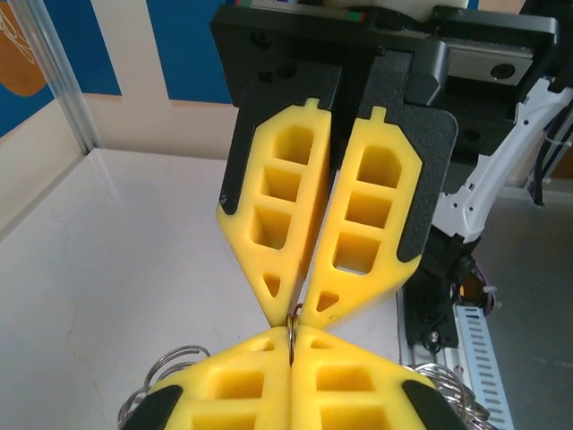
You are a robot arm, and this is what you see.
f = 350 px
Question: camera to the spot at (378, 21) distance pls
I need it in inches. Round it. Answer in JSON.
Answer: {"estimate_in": 4}

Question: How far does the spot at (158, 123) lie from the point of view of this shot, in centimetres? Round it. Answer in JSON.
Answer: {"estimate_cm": 81}

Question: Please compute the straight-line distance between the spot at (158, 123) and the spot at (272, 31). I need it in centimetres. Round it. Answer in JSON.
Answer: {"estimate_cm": 79}

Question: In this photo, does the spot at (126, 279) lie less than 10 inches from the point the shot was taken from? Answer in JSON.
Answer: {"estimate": false}

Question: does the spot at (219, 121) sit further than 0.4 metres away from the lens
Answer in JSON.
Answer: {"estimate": true}

